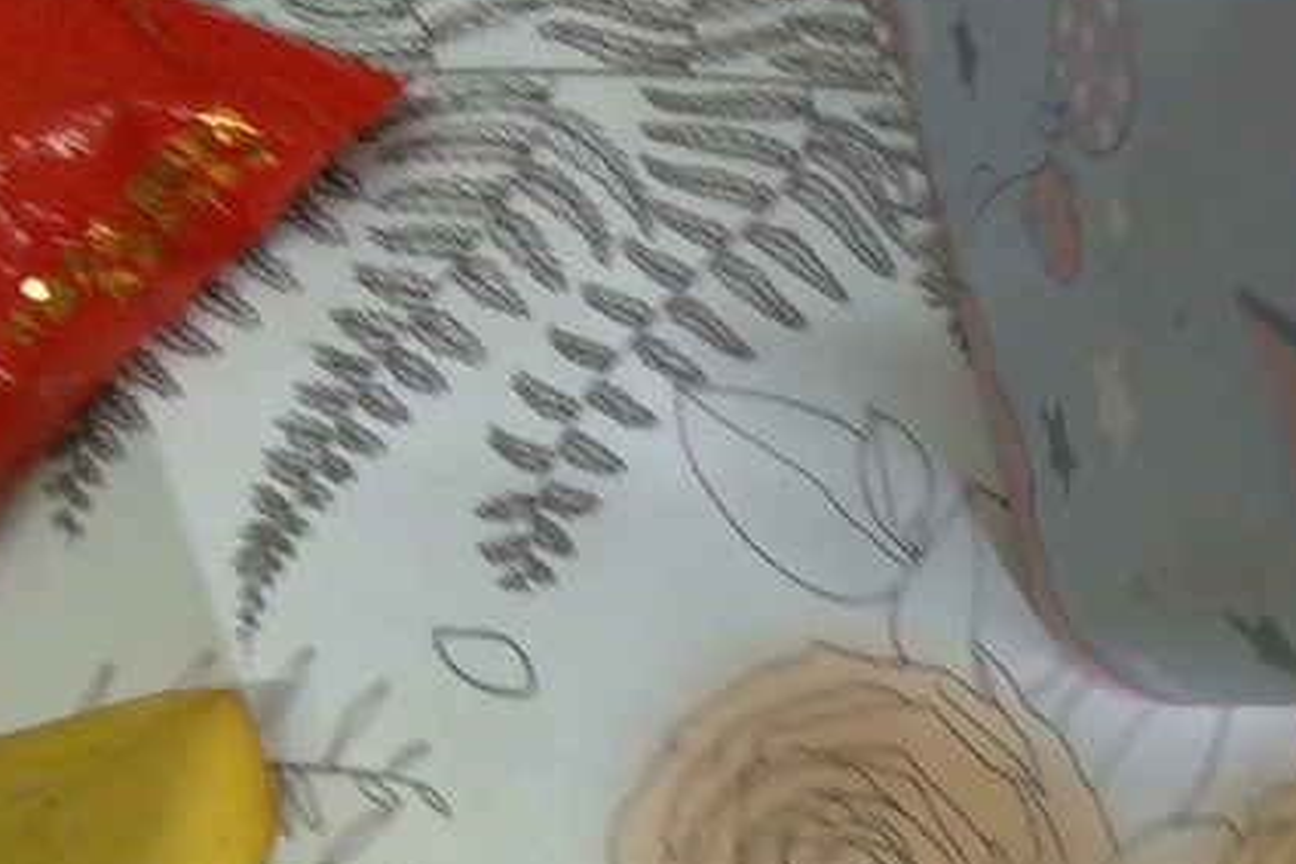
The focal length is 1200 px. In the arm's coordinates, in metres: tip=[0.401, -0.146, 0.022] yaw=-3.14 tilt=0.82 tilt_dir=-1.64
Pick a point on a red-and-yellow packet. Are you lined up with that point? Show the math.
Red-and-yellow packet: at (32, 268)
Spot straight below the gripper: (828, 736)
Error right in the image: about -0.064 m
Error up in the image: about 0.035 m
Image right, in the arm's axes = (cos(yaw), sin(yaw)) = (cos(-3.14), sin(-3.14)) = (-1.000, -0.002)
Image up, in the arm's axes = (-sin(yaw), cos(yaw)) = (0.002, -1.000)
Move = error right * image right + error up * image up = -0.064 * (-1.000, -0.002) + 0.035 * (0.002, -1.000) = (0.064, -0.035) m
New position = tip + move = (0.401, -0.146) + (0.064, -0.035) = (0.465, -0.181) m
Distance to move = sqrt(0.064^2 + (-0.035)^2) = 0.073 m
Lined up (within 0.02 m)? 0.073 >= 0.02, so no
